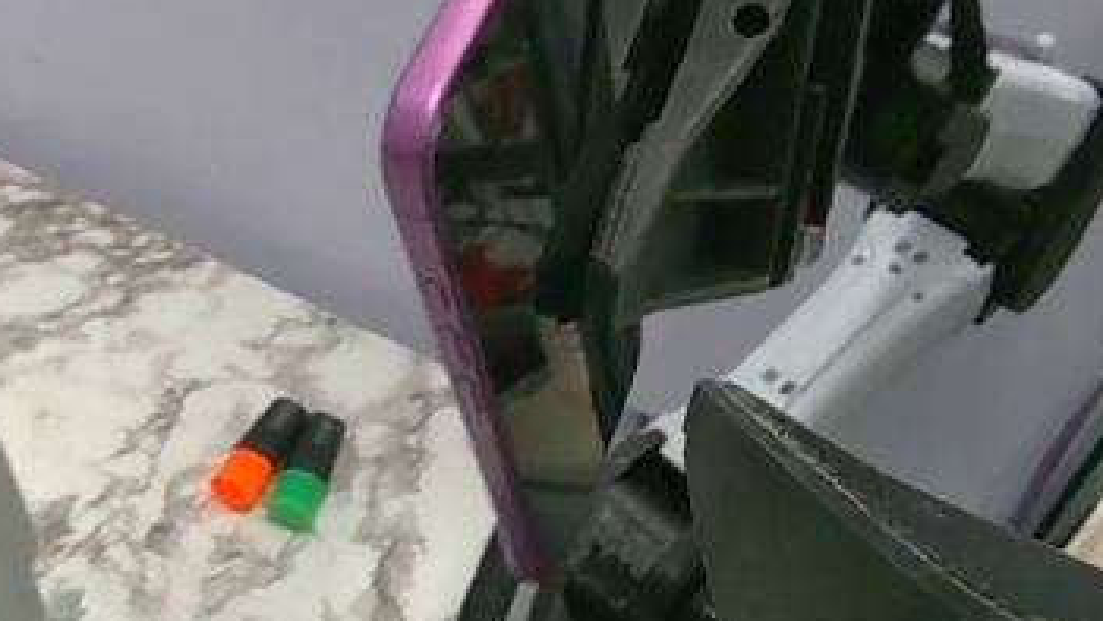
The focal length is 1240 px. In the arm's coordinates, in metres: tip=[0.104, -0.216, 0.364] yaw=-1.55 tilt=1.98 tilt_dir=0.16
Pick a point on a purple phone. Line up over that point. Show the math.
Purple phone: at (493, 89)
Spot straight below the gripper: below the image
Gap right in the image ≈ 0.017 m
Gap up in the image ≈ 0.055 m
Image right, in the arm's axes = (cos(yaw), sin(yaw)) = (cos(-1.55), sin(-1.55)) = (0.021, -1.000)
Image up, in the arm's axes = (-sin(yaw), cos(yaw)) = (1.000, 0.021)
Move = gap right × image right + gap up × image up = 0.017 × (0.021, -1.000) + 0.055 × (1.000, 0.021) = (0.055, -0.016) m
Target = tip + move = (0.104, -0.216) + (0.055, -0.016) = (0.159, -0.232) m
Distance to move = √(0.055² + (-0.016)²) = 0.057 m
Lined up already (within 0.02 m)? 0.057 ≥ 0.02, so no
